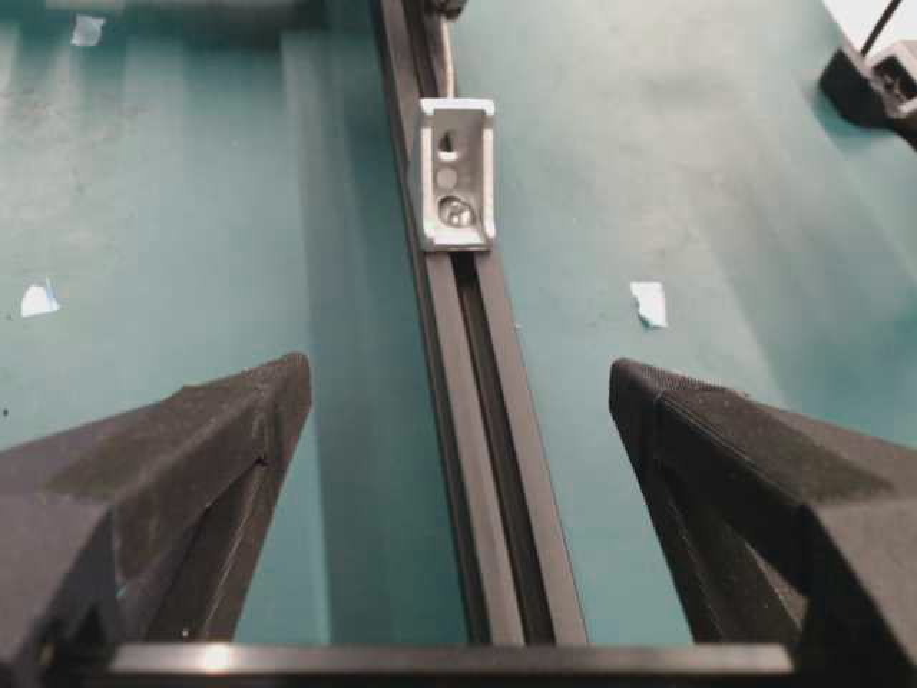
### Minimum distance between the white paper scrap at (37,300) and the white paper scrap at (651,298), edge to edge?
17 cm

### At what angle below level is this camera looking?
51°

